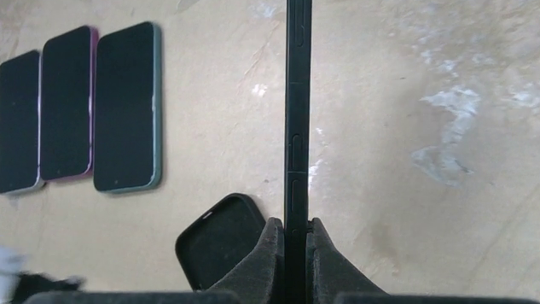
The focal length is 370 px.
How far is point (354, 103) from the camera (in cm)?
24.8
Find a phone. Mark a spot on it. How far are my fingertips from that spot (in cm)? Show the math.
Where the fingertips would meet: at (296, 226), depth ≈ 15.0 cm
Phone: at (129, 118), depth ≈ 31.6 cm
Forward = object depth - fingertip depth = 31.6 - 15.0 = 16.6 cm
Right of the fingertips ≈ -14.5 cm
Down from the fingertips ≈ -7.5 cm
Distance = √(forward² + right² + down²) = √(16.6² + (-14.5)² + (-7.5)²) = 23.3 cm
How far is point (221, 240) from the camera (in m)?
0.28
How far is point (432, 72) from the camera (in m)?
0.23
